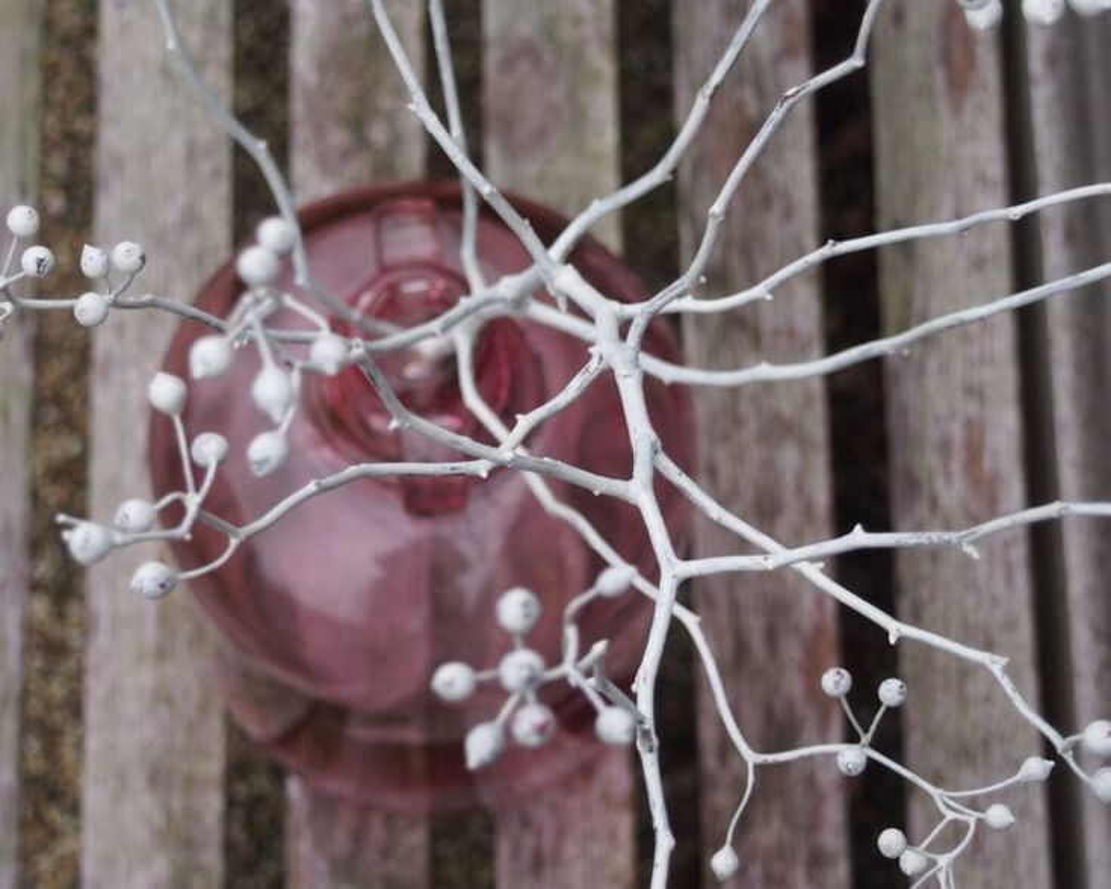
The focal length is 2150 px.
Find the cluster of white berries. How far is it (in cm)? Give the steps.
Position in the image: (271, 374)
Edges: (265, 219), (268, 473)
Apparent span = √((268 - 265)² + (473 - 219)²) = 254 px
Physical span ≈ 5.1 cm
Depth = focal length · physical span / apparent span = 2150 · 5.1 / 254 = 43.2 cm
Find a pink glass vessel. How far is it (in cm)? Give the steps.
Position in the image: (414, 537)
Edges: (378, 805), (451, 188)
Apparent span = √((451 - 378)² + (805 - 188)²) = 621 px
Physical span ≈ 18.2 cm
Depth = focal length · physical span / apparent span = 2150 · 18.2 / 621 = 63.0 cm
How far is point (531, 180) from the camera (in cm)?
77.3
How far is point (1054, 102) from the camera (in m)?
0.757
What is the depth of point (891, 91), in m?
0.783
